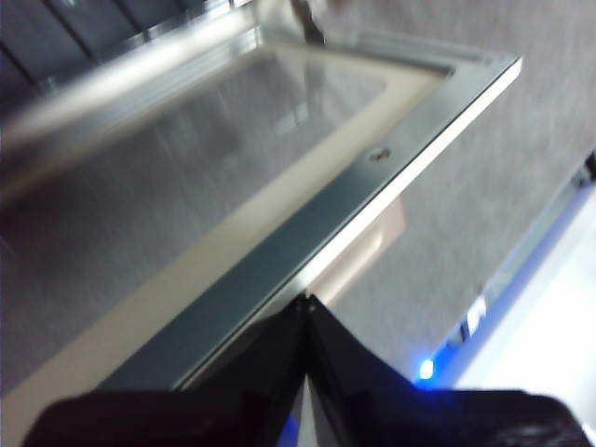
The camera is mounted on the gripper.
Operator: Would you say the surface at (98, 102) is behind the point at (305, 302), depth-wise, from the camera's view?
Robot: Yes.
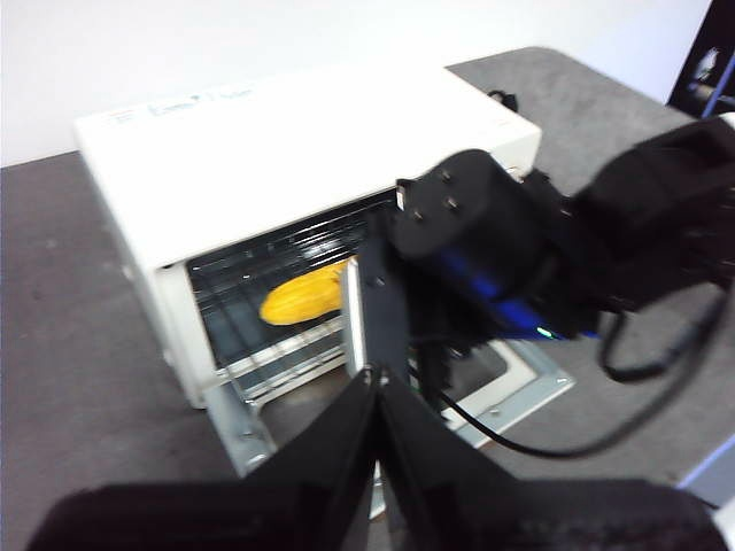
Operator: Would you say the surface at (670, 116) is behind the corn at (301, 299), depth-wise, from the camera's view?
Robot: Yes.
